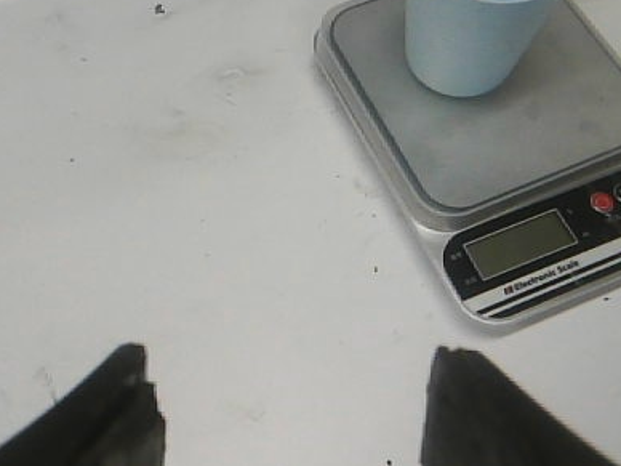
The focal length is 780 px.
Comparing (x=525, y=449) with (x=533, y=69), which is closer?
(x=525, y=449)

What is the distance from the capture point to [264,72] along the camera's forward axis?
1.517 feet

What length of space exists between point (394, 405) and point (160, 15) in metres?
0.274

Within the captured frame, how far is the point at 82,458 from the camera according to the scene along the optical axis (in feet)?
0.284

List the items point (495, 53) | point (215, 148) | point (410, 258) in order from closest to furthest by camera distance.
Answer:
point (495, 53)
point (410, 258)
point (215, 148)

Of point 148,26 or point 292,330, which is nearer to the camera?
point 292,330

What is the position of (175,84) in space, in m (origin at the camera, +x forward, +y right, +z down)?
(0.456, -0.079, -0.087)

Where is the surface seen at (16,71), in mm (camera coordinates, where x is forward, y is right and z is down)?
(457, -171, -94)

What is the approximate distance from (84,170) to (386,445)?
21.6cm

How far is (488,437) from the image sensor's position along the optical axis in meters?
0.098

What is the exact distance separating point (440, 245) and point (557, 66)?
12.2 centimetres

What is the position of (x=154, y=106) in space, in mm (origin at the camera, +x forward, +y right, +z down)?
(448, -90, -73)

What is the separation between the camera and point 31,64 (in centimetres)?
46.0

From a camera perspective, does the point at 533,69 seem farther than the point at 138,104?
No

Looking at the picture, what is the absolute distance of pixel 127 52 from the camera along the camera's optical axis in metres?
0.466

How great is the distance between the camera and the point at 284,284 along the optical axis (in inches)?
15.71

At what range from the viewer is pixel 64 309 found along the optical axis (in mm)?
389

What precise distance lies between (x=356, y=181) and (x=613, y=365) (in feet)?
0.522

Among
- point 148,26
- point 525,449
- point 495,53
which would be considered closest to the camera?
point 525,449

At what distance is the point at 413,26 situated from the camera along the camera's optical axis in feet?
1.253

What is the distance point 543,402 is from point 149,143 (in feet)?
0.808

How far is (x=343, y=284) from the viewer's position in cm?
40.0

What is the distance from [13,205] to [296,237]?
15.1 cm
